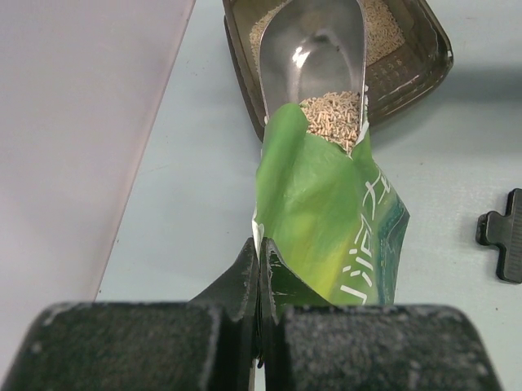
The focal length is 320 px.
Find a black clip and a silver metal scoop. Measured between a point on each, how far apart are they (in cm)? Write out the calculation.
Black clip: pixel (499, 231), depth ≈ 33.5 cm
Silver metal scoop: pixel (312, 52), depth ≈ 23.4 cm
Gap in the image plane ≈ 25.8 cm
Depth gap = 33.5 − 23.4 = 10.1 cm
Straight-line distance = √(gap in the image plane² + depth gap²) = √(25.8² + 10.1²) = 27.7 cm
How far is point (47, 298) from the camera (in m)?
0.503
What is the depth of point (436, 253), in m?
0.366
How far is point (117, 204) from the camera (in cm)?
59.4
